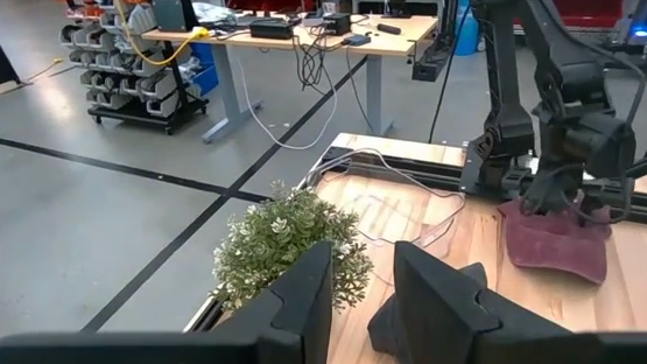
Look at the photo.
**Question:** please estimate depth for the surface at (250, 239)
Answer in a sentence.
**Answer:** From the lens, the surface at (250, 239) is about 1.4 feet away.

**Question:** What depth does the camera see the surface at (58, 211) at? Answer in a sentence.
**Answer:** The picture puts the surface at (58, 211) at a depth of 7.9 feet.

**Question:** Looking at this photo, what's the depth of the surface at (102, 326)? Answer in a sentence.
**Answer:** Along the camera's viewing axis, the surface at (102, 326) is 5.5 feet out.

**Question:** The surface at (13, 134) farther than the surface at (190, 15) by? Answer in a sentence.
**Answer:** The depth offset of the surface at (13, 134) relative to the surface at (190, 15) is 2.6 feet.

